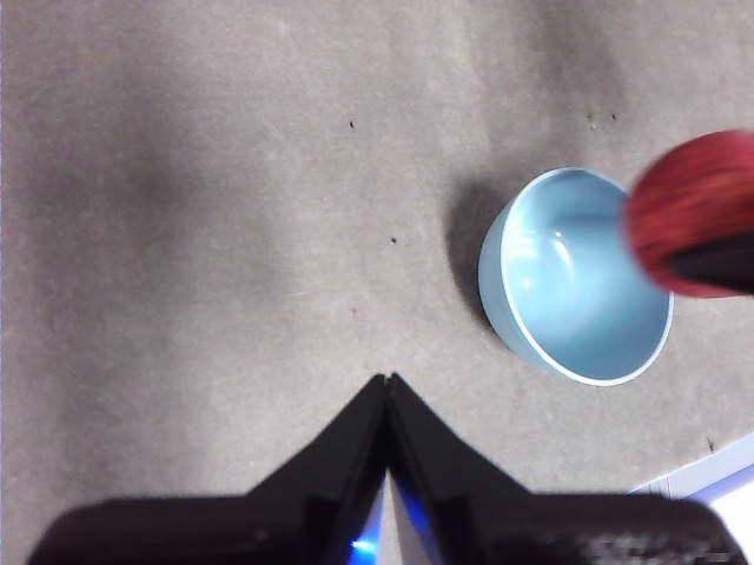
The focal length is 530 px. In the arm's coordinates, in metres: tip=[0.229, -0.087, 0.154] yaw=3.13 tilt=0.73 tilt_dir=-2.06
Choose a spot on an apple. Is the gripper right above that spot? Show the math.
Apple: at (695, 211)
Where the gripper would land: (273, 413)
Gap right in the picture ≈ 0.140 m
Gap up in the picture ≈ 0.075 m
Picture right, in the arm's axes = (cos(yaw), sin(yaw)) = (cos(3.13), sin(3.13)) = (-1.000, 0.012)
Picture up, in the arm's axes = (-sin(yaw), cos(yaw)) = (-0.012, -1.000)
Move = gap right × picture right + gap up × picture up = 0.140 × (-1.000, 0.012) + 0.075 × (-0.012, -1.000) = (-0.141, -0.073) m
New position = tip + move = (0.229, -0.087) + (-0.141, -0.073) = (0.088, -0.160) m
Length of the move = √((-0.141)² + (-0.073)²) = 0.159 m
Lined up (within 0.02 m)? 0.159 ≥ 0.02, so no
